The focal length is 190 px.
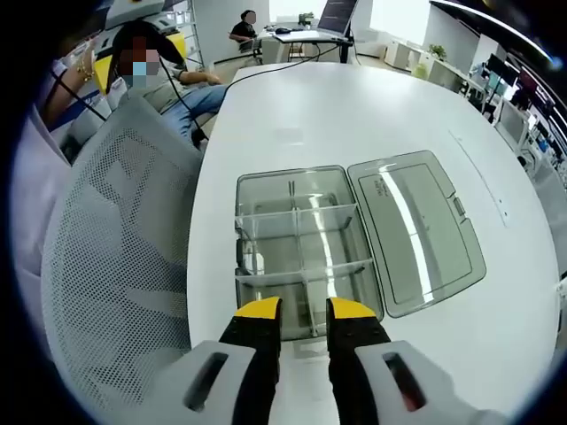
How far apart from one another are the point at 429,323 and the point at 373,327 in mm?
160

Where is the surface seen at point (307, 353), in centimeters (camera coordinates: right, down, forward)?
(1.0, 13.6, 14.7)

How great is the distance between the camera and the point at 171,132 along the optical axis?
9.28 inches

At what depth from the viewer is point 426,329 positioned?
0.148 metres

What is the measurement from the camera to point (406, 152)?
28.2 centimetres

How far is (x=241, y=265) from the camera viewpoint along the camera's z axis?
0.505 ft

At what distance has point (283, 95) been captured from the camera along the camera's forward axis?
376 mm

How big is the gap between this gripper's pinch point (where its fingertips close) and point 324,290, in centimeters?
5.7

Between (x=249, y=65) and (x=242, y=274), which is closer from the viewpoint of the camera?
(x=242, y=274)

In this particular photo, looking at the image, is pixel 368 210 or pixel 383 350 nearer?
pixel 383 350

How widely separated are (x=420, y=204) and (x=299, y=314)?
168 millimetres

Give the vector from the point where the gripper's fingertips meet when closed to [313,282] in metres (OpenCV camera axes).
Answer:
(0.004, 0.014, 0.054)

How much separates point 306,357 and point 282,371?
0.030 m

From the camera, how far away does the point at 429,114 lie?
376 mm

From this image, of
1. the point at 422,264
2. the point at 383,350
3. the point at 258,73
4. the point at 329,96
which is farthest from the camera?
the point at 258,73

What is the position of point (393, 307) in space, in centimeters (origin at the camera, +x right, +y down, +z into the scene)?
(8.1, 7.8, 12.9)

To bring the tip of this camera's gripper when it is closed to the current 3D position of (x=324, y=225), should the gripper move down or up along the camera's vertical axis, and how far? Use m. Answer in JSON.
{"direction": "up", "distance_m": 0.045}

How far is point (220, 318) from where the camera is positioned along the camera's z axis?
0.163 metres

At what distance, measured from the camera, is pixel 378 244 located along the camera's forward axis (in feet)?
0.523

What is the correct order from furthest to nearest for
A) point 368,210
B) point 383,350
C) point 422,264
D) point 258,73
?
point 258,73 > point 368,210 > point 422,264 > point 383,350

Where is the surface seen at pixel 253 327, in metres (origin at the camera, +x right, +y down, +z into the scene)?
(-0.021, 0.053, 0.076)

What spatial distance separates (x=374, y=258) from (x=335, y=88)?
0.448 m

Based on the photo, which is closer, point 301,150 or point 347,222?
point 347,222

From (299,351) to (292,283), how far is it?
0.237 ft

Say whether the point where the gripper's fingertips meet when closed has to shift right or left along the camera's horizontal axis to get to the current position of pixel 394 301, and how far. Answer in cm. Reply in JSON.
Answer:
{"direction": "right", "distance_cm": 7.1}

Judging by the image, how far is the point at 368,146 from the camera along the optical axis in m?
0.284

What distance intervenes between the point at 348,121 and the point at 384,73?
523 millimetres
